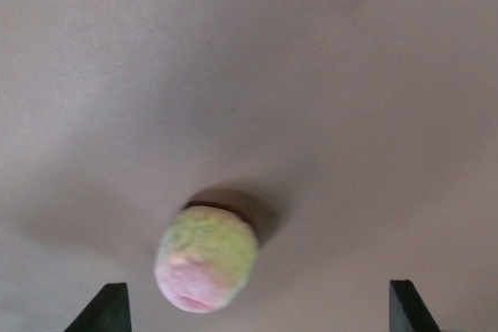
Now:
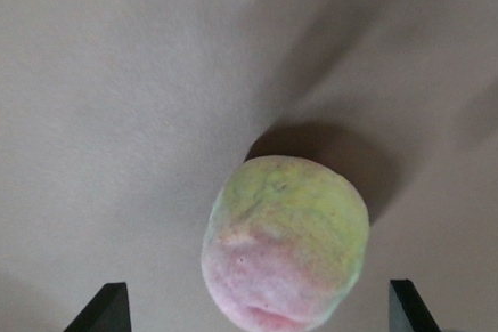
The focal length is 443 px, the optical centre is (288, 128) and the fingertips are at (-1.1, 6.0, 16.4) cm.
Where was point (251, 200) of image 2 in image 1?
[187, 238]
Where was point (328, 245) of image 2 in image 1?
[228, 265]
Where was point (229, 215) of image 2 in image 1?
[174, 246]
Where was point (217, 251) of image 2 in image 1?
[165, 265]
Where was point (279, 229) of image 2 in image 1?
[201, 257]
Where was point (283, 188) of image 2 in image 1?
[206, 232]
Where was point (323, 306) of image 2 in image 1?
[222, 298]
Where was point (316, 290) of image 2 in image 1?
[219, 290]
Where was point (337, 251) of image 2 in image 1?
[233, 269]
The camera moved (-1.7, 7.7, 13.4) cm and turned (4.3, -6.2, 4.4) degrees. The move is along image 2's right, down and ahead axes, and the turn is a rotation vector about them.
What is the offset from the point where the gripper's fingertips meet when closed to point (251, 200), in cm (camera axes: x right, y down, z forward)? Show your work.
In image 1: (187, 238)
Lens distortion: small
With the camera's turn undone = (187, 238) rotated by (-4.3, 6.2, -4.4) degrees = (245, 277)
Disparity in y = 277 - 200 = 77 px
Pixels from centre = 277 - 128 = 149 px
Depth = (focal length × move down - pixels from centre × move ahead) / disparity = (443 × 7.7 - 149 × 13.4) / 77 = (3411.1 - 1996.6) / 77 = 1414.5 / 77 = 18.4 cm
Right of the camera = (x - centre x) × depth / focal length = (251 - 288) × 18.4 / 443 = -1.5 cm
Down from the camera = (y - centre y) × depth / focal length = (200 - 128) × 18.4 / 443 = 3.0 cm
Offset = (right, down, depth) - fingertips = (-1.5, 3.0, 18.4) - (-1.1, 6.0, 16.4) = (-0.4, -3.0, 2.0) cm
Between the fingers? no
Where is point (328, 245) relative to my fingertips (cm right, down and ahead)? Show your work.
In image 1: (228, 265)
Lens distortion: small
With the camera's turn undone = (228, 265) rotated by (-4.3, 6.2, -4.4) degrees = (287, 304)
Disparity in y = 304 - 245 = 59 px
Pixels from centre = 304 - 128 = 176 px
Depth = (focal length × move down - pixels from centre × move ahead) / disparity = (443 × 7.7 - 176 × 13.4) / 59 = (3411.1 - 2358.4) / 59 = 1052.7 / 59 = 17.8 cm
Right of the camera = (x - centre x) × depth / focal length = (328 - 288) × 17.8 / 443 = 1.6 cm
Down from the camera = (y - centre y) × depth / focal length = (245 - 128) × 17.8 / 443 = 4.7 cm
Offset = (right, down, depth) - fingertips = (1.6, 4.7, 17.8) - (-1.1, 6.0, 16.4) = (2.7, -1.3, 1.4) cm
Between the fingers? no
